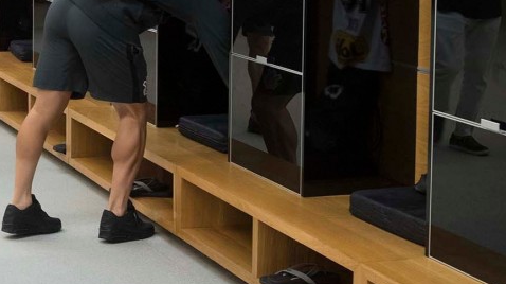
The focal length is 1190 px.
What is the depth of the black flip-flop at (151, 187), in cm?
518.0
